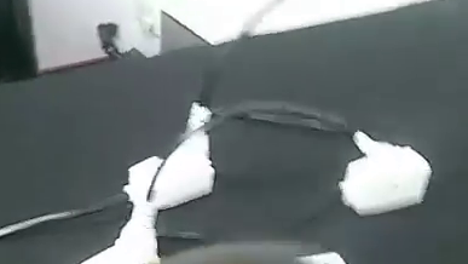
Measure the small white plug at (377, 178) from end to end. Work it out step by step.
True size ≈ 5.4 cm
Opposite edges: (345, 169), (424, 192)
Size in pixels = √((424 − 345)² + (192 − 169)²) = 82 px
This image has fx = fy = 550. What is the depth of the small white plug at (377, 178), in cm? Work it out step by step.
Depth = focal length × true size / size in pixels = 550 × 5.4 / 82 = 36.2 cm
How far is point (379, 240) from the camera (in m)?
0.33
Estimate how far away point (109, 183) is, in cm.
37.4
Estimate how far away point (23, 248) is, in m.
0.33
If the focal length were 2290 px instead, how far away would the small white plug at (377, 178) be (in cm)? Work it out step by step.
Depth = focal length × true size / size in pixels = 2290 × 5.4 / 82 = 150.8 cm
